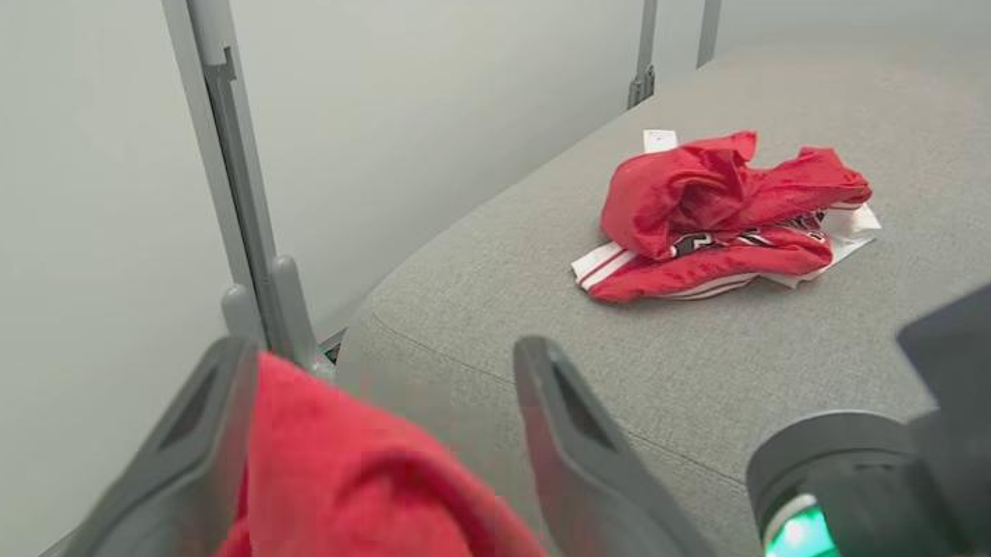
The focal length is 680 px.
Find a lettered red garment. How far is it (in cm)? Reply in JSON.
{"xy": [712, 219], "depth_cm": 45.9}
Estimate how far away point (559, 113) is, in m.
1.28
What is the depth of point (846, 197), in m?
0.48
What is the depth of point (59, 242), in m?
0.62
